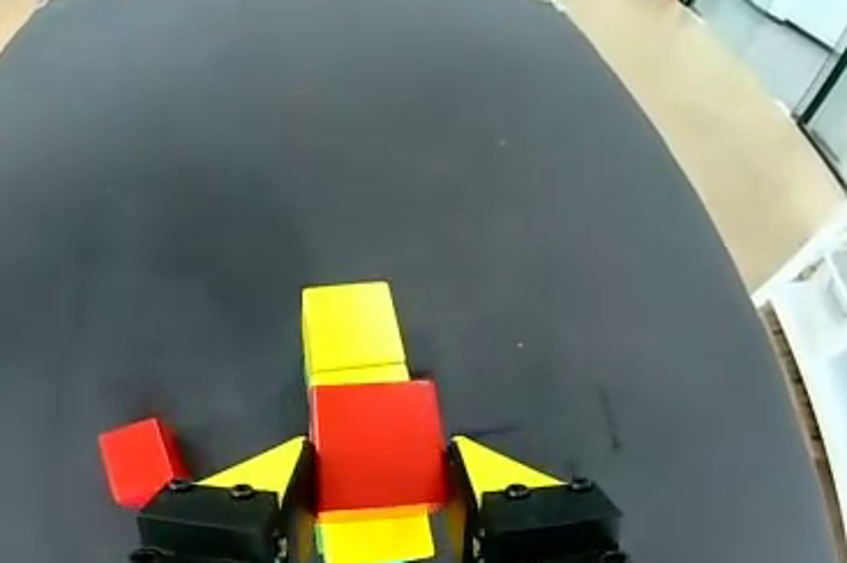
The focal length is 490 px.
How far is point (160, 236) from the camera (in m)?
0.269
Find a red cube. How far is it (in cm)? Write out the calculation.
Pixel: (375, 432)
Edges: (315, 449), (444, 442)
Size in pixels = √((444 - 315)² + (449 - 442)²) = 129 px
Actual size ≈ 2.9 cm
Depth = focal length × actual size / size in pixels = 490 × 2.9 / 129 = 11.0 cm
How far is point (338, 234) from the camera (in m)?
0.291
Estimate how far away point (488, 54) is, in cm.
44.8
